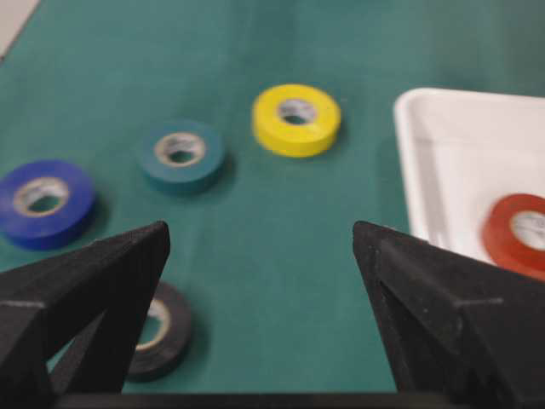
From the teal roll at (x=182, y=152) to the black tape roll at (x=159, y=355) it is 18.2 centimetres.
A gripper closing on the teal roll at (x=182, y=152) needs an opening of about 6.7 centimetres.
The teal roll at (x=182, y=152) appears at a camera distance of 46.0 centimetres.
